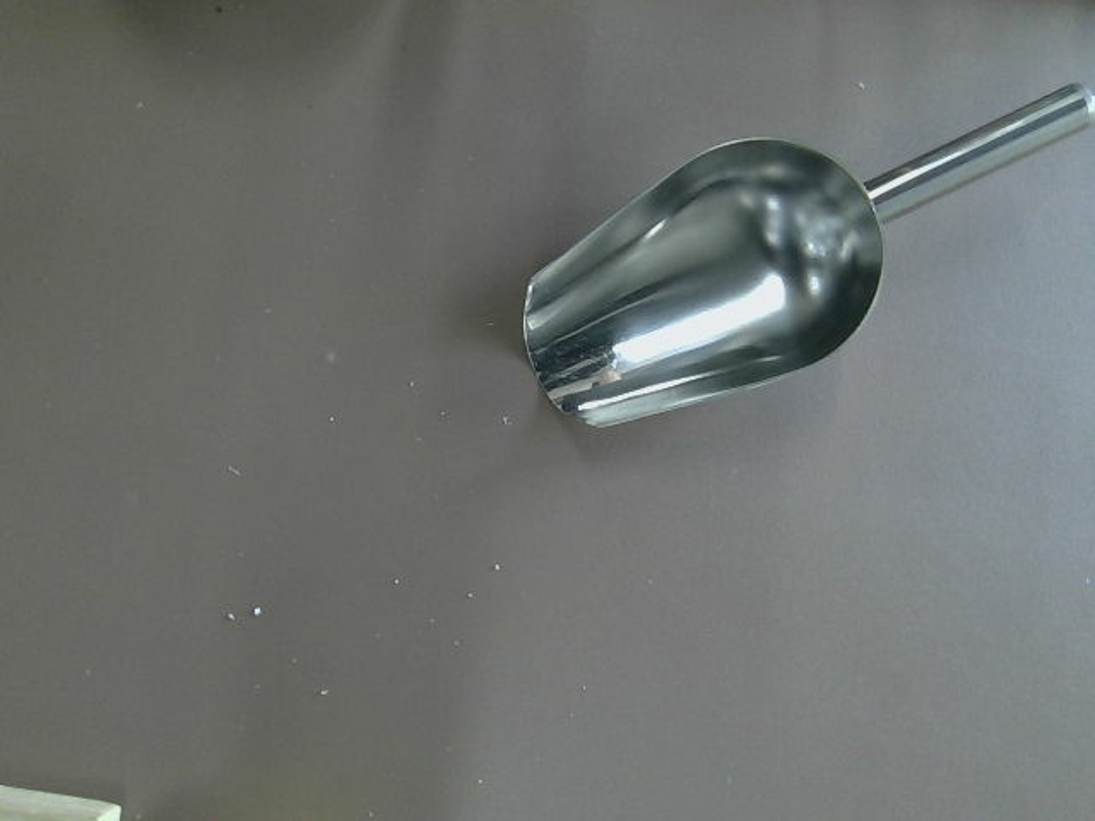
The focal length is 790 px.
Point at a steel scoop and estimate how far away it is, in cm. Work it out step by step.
Location: (712, 281)
Edges: (780, 141), (851, 334)
Size in pixels = √((851 − 780)² + (334 − 141)²) = 206 px
Actual size ≈ 8.1 cm
Distance = focal length × actual size / size in pixels = 790 × 8.1 / 206 = 31.1 cm
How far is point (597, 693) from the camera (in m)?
0.329
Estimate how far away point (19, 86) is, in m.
0.362
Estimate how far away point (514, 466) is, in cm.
34.1
